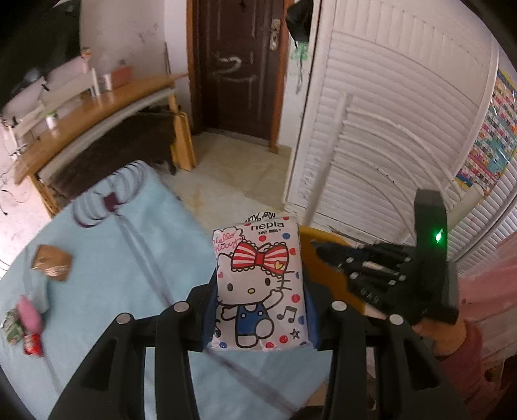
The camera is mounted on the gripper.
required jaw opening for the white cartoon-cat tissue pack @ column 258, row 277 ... 4.5 centimetres.
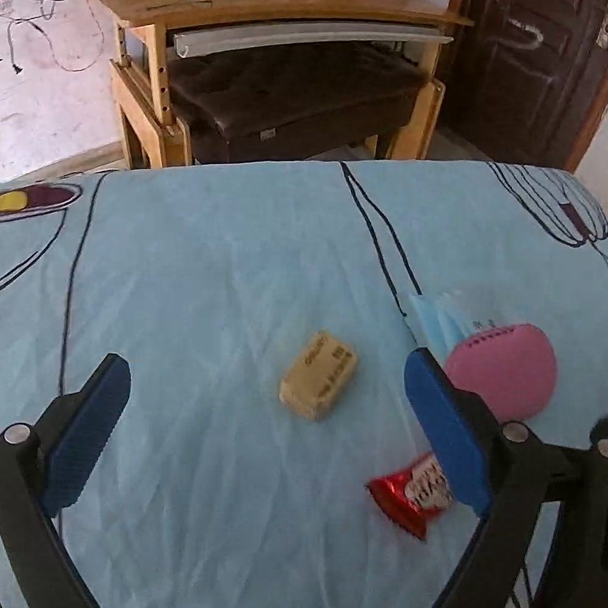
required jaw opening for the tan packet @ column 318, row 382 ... 2.2 centimetres.
